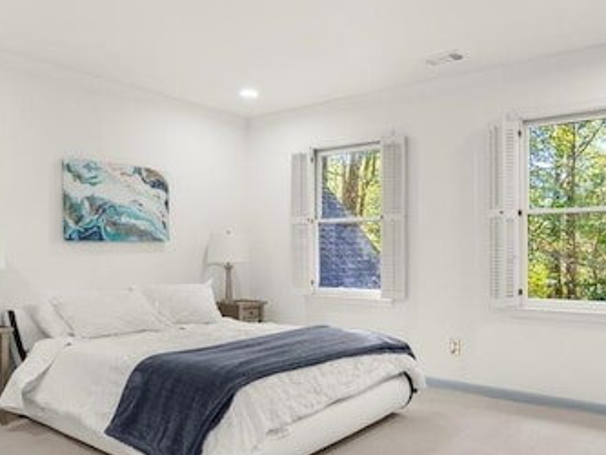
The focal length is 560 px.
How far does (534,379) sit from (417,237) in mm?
1489

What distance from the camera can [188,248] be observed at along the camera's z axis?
549 cm

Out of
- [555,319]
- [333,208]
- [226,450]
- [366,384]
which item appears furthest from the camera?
[333,208]

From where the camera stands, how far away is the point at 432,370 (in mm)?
4742

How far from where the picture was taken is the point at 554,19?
11.7ft

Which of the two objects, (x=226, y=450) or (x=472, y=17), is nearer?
(x=226, y=450)

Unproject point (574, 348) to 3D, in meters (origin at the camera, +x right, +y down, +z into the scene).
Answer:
(1.99, 0.89, 4.02)

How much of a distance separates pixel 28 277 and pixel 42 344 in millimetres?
786

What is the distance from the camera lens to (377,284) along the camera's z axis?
528 centimetres

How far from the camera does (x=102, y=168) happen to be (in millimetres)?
4772

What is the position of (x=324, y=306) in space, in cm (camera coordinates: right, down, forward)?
(22, 79, 549)

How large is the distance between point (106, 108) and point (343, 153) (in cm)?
218

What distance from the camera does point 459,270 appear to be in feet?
15.1

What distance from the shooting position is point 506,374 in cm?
432

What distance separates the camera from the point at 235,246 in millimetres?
5465

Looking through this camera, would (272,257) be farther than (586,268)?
Yes

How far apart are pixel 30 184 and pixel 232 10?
6.87 feet

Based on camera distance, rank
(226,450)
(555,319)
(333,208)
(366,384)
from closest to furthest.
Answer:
(226,450) < (366,384) < (555,319) < (333,208)

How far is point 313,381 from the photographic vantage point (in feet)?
10.2

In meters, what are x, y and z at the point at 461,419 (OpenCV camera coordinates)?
(1.10, 1.34, 3.79)

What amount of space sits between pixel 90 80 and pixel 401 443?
3.71 metres

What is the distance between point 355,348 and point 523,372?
1.62m
